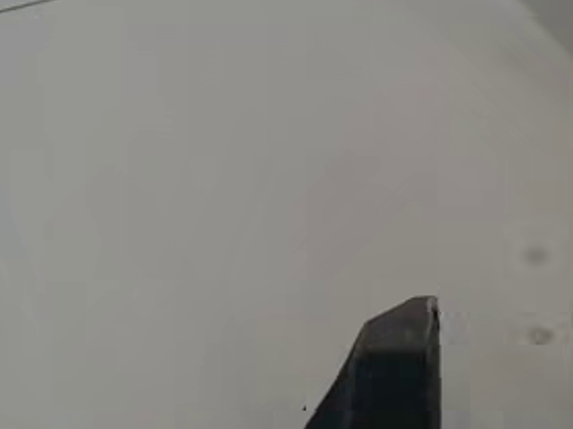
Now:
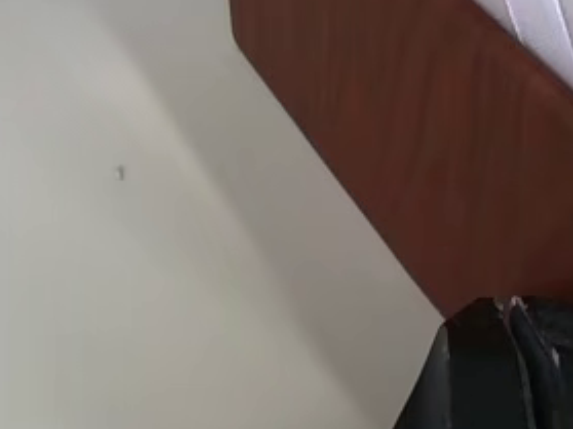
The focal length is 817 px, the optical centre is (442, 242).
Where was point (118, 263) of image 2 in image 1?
[516, 107]
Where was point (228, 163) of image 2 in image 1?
out of view
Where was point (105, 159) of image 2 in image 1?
[493, 45]
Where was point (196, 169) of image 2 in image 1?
[557, 53]
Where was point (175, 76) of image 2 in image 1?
out of view
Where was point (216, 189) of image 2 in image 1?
out of view
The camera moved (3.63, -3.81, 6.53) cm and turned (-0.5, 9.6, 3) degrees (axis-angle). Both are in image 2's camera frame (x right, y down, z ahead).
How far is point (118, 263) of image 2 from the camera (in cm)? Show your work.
In image 1: (516, 107)
Lens distortion: small
Without the rotation = (516, 107) rotated by (0.5, -9.6, -3) degrees = (371, 100)
Shift in x = 371 - 118 = 253 px
Pixels from centre = 371 - 442 = -71 px
Depth = (focal length * move right - pixels from centre * move ahead) / shift = (817 * 3.63 - (-71) * 6.53) / 253 = (2965.71 - (-463.63)) / 253 = 3429.34 / 253 = 13.6 cm
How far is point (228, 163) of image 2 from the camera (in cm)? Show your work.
In image 1: out of view, so can't triangulate
Depth ~ 14.9 cm
